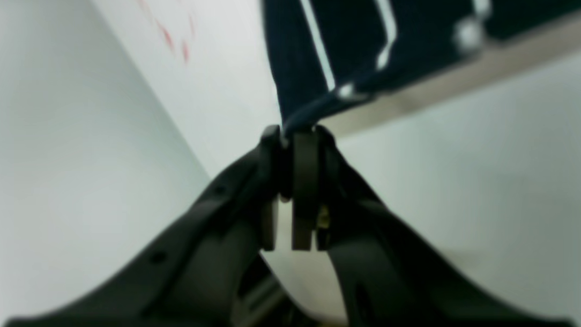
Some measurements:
1. Can you see whether the spot at pixel (520, 258) or the spot at pixel (551, 145) is farther from the camera?
A: the spot at pixel (551, 145)
B: the spot at pixel (520, 258)
B
2. how far is the spot at pixel (192, 39) from the spot at pixel (520, 258) in real life
A: 16.6 cm
B: 8.8 cm
C: 31.4 cm
D: 4.6 cm
C
3. In three-dimensional space, how far apart are the spot at pixel (551, 145) and the spot at pixel (525, 163)? Measure in cm.
1.3 cm.
4. Can you tell me which is farther away, the spot at pixel (525, 163) or the spot at pixel (91, 168)?
A: the spot at pixel (525, 163)
B: the spot at pixel (91, 168)
B
5. How far back from the lens is the spot at pixel (514, 94)?
A: 7.4 cm
B: 11.7 cm
B
6. What distance separates the spot at pixel (192, 39) from the camera?
A: 3.2 cm
B: 14.0 cm
C: 6.7 cm
D: 29.1 cm
D
